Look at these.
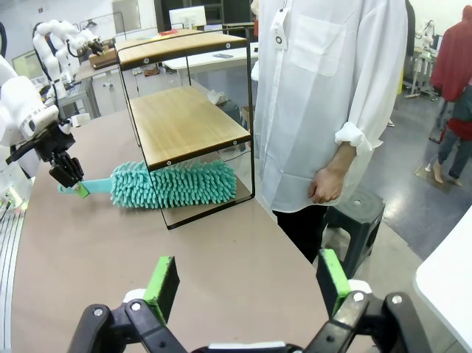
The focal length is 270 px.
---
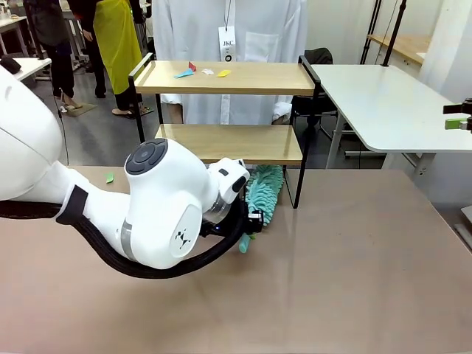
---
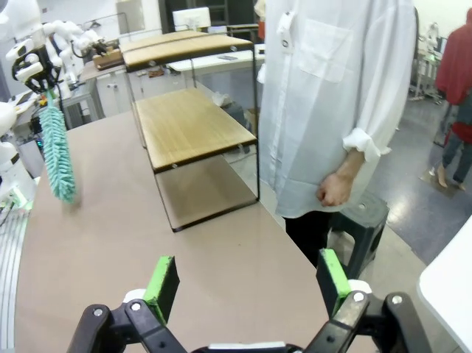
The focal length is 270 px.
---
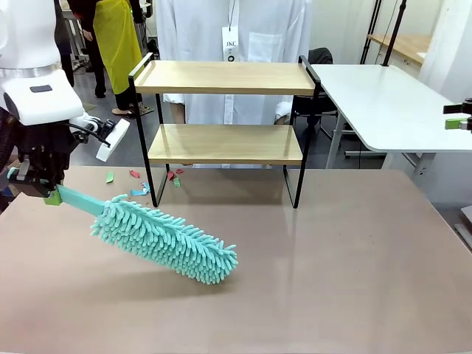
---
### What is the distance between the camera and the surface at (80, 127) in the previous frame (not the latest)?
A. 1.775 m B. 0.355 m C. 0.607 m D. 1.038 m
D. 1.038 m

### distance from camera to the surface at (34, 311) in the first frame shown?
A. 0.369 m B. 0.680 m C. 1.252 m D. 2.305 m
A. 0.369 m

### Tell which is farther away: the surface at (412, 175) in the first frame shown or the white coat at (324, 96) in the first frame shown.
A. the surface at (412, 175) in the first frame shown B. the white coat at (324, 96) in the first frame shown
A. the surface at (412, 175) in the first frame shown

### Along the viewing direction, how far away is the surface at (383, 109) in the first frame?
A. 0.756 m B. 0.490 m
B. 0.490 m

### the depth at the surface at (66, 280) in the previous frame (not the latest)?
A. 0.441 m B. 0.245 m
A. 0.441 m

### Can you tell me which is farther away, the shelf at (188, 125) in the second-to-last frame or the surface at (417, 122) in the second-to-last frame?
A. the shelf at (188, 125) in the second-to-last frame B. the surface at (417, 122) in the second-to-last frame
B. the surface at (417, 122) in the second-to-last frame

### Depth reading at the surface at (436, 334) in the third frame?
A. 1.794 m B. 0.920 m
B. 0.920 m

